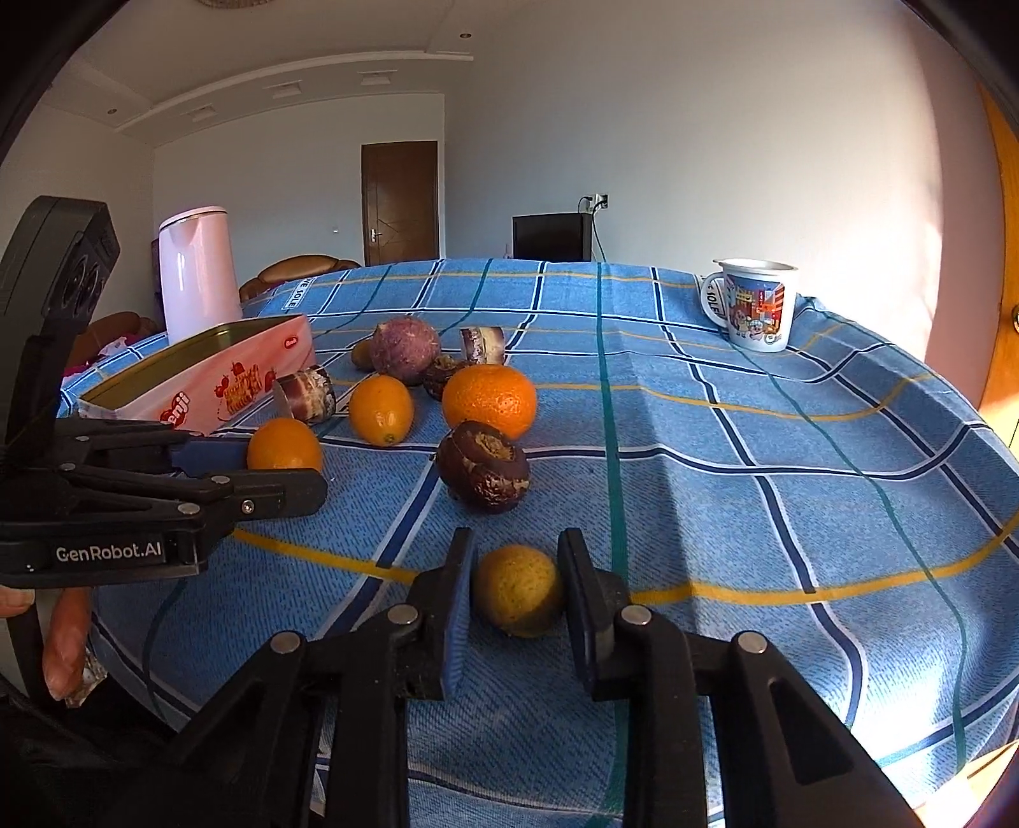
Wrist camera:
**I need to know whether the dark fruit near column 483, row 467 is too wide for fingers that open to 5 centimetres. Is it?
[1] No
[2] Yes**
1

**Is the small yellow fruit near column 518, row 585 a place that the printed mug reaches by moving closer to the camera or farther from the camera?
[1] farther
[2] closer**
2

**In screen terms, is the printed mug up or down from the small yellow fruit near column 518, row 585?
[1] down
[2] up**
2

